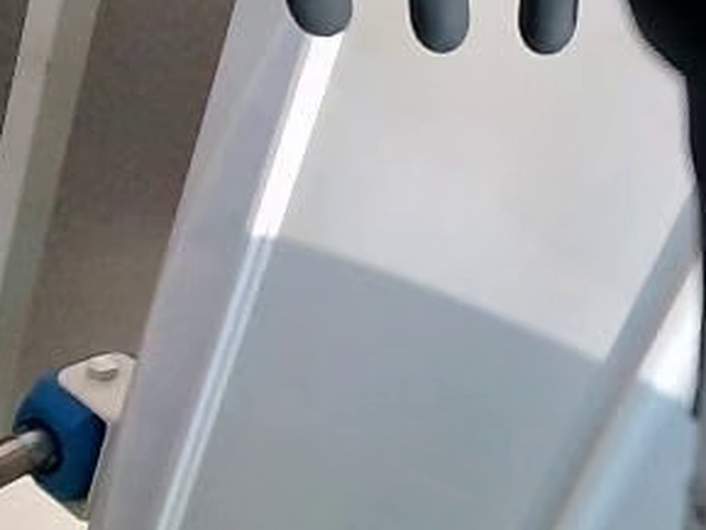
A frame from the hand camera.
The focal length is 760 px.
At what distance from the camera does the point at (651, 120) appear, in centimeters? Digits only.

19

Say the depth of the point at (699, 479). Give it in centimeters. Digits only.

8

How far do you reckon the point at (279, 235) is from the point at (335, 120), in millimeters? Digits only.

41

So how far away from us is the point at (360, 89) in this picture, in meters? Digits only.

0.23

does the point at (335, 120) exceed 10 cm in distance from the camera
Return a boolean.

true

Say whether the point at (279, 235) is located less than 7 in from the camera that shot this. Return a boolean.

false

